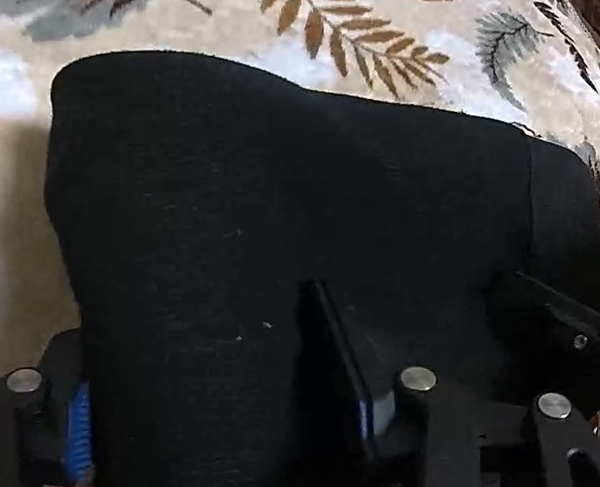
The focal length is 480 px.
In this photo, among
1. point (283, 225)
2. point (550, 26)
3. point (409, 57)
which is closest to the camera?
point (283, 225)

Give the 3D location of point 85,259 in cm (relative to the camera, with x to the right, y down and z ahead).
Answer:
(-4.6, 0.4, 9.5)

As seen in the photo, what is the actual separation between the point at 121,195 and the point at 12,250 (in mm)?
75

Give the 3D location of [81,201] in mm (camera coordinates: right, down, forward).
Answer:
(-50, -9, 100)

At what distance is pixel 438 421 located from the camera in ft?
0.24

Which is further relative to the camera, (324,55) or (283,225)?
(324,55)

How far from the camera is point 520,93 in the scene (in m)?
0.38

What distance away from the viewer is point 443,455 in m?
0.07

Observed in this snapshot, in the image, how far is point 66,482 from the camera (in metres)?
0.06

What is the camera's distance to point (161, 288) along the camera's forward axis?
92mm

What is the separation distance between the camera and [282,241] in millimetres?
113

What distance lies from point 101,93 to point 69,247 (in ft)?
0.14

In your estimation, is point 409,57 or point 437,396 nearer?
point 437,396

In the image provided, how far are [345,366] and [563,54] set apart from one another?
55.4 centimetres

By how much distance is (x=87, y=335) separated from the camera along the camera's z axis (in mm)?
89

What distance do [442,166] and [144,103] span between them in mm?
94

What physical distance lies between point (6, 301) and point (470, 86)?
13.18 inches

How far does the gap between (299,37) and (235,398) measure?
0.24m

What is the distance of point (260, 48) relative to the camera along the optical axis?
0.819ft

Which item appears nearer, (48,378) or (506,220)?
(48,378)

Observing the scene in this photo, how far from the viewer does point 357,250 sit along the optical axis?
0.13m

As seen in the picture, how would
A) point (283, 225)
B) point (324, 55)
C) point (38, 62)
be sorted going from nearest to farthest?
1. point (283, 225)
2. point (38, 62)
3. point (324, 55)

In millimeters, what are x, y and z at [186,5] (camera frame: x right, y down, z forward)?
(-62, -135, 242)
